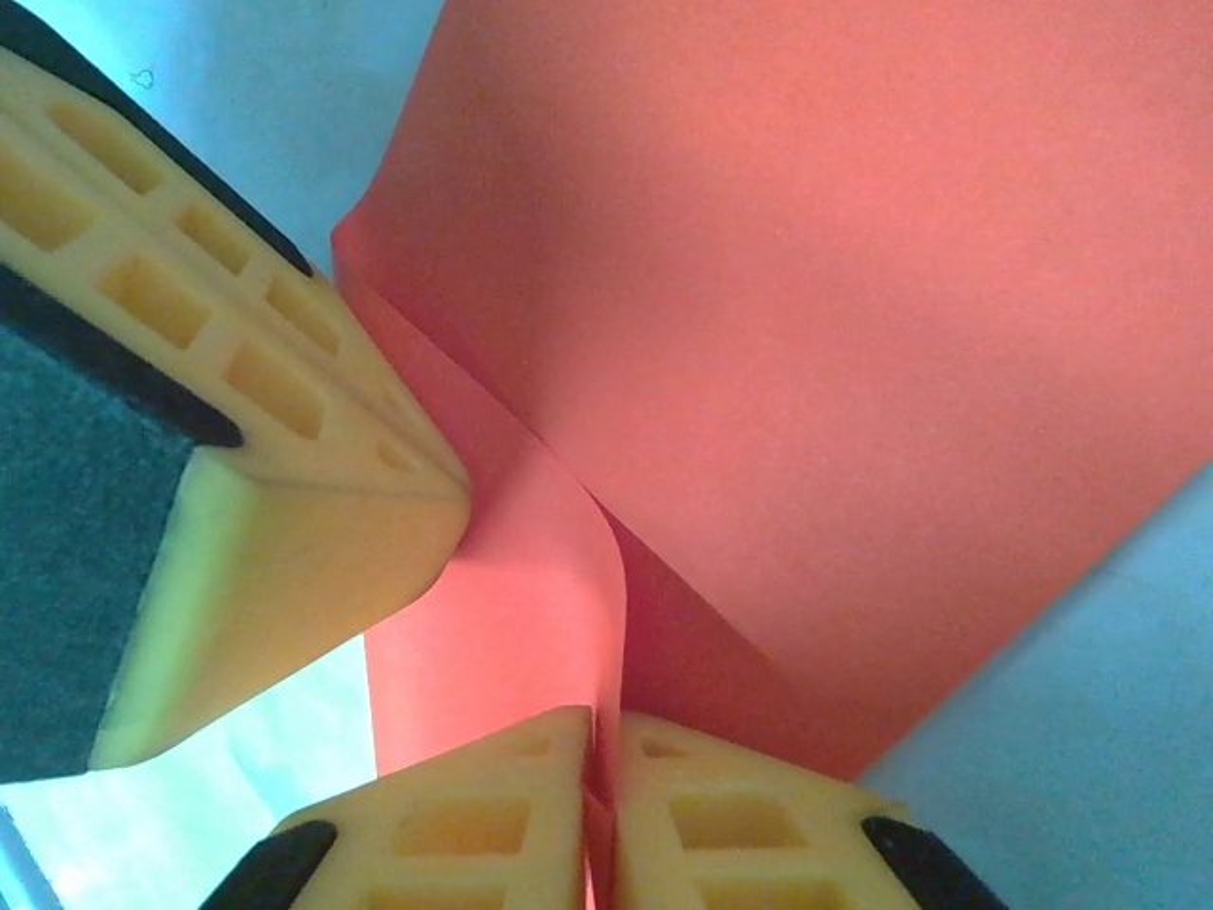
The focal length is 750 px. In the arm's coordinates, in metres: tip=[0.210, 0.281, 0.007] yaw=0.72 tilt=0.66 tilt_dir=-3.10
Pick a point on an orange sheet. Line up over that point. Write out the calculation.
Orange sheet: at (827, 283)
Spot straight below the gripper: (611, 744)
Offset right in the image: about 0.026 m
Offset up in the image: about 0.054 m
Image right, in the arm's axes = (cos(yaw), sin(yaw)) = (cos(0.72), sin(0.72)) = (0.752, 0.659)
Image up, in the arm's axes = (-sin(yaw), cos(yaw)) = (-0.659, 0.752)
Move = offset right * image right + offset up * image up = 0.026 * (0.752, 0.659) + 0.054 * (-0.659, 0.752) = (-0.016, 0.058) m
Target = tip + move = (0.210, 0.281) + (-0.016, 0.058) = (0.194, 0.339) m
Length of the move = sqrt((-0.016)^2 + 0.058^2) = 0.060 m
Lined up already (within 0.02 m)? 0.060 >= 0.02, so no
